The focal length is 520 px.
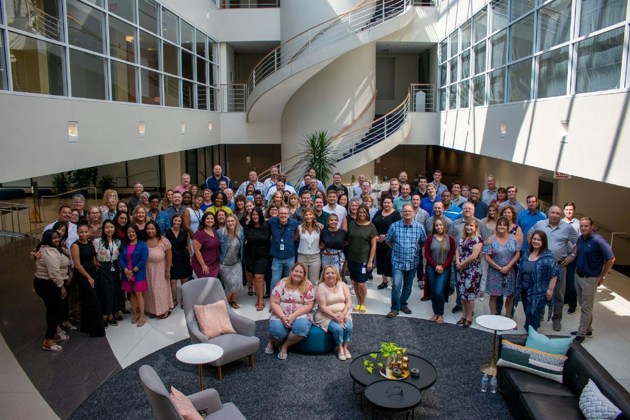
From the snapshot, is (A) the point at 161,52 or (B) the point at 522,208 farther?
(A) the point at 161,52

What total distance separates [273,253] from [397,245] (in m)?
1.89

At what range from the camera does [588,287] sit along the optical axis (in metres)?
6.69

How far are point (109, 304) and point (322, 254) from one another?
3142mm

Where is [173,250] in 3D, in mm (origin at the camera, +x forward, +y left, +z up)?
(7895, 2163, -618)

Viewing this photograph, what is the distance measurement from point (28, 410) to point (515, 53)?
31.0 feet

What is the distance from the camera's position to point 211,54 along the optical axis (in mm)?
16641

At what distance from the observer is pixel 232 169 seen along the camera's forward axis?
836 inches

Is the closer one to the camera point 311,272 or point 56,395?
point 56,395

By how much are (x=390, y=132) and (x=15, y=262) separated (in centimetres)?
1064

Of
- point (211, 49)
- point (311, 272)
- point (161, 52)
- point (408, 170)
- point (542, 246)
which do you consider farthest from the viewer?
point (408, 170)

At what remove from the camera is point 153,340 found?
6.93 m

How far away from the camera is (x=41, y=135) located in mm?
7285

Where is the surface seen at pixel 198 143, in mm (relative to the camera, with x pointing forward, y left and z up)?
(14586, 3297, 1865)

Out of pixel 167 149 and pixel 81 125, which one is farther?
pixel 167 149

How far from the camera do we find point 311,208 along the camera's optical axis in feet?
28.3

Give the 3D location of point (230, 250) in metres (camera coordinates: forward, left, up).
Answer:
(7.85, 1.28, -0.62)

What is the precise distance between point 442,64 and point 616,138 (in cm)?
1026

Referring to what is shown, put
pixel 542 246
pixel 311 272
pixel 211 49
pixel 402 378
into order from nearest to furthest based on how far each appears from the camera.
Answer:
pixel 402 378 < pixel 542 246 < pixel 311 272 < pixel 211 49

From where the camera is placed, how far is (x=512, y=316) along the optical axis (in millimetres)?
7539

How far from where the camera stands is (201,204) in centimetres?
890

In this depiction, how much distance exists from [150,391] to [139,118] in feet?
25.2

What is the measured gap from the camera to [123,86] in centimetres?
995
